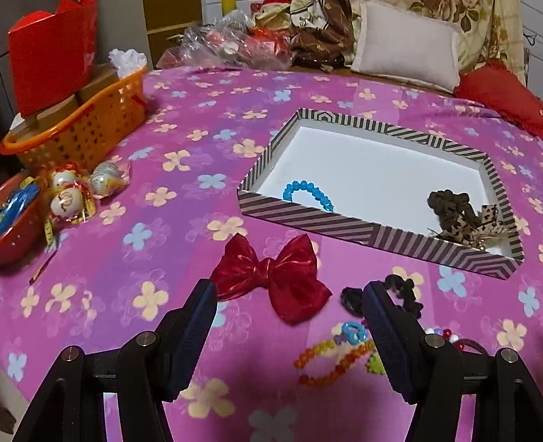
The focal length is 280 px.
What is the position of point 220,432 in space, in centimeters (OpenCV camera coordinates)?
(-4.1, 15.8, 16.0)

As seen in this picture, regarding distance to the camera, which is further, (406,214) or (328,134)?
(328,134)

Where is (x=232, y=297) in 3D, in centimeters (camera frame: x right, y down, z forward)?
(-3.5, 6.8, 24.0)

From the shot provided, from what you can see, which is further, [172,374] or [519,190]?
[519,190]

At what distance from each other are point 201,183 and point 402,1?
42.16 inches

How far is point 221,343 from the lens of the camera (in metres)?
0.21

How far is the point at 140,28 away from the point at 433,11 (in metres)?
1.39

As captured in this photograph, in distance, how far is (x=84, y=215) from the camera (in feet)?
1.06

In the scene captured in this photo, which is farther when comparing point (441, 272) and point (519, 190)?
point (519, 190)

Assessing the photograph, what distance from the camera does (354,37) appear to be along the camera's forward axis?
0.81 m

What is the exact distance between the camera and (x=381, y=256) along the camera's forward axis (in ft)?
0.87

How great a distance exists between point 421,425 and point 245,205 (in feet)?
0.90

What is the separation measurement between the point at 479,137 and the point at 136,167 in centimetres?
67.2

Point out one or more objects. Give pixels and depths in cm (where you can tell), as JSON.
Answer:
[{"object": "red box", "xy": [49, 56]}, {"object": "brown scrunchie", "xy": [449, 204], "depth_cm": 28.0}, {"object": "red bowl", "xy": [0, 222]}, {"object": "orange bead bracelet", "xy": [332, 359]}, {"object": "blue bead bracelet", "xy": [308, 194]}, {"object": "leopard bow", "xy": [478, 227], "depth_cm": 25.5}]

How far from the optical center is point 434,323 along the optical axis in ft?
0.68

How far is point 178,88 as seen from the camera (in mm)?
618

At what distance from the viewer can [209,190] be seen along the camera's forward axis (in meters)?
0.35

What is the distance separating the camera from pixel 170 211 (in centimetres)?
32.7
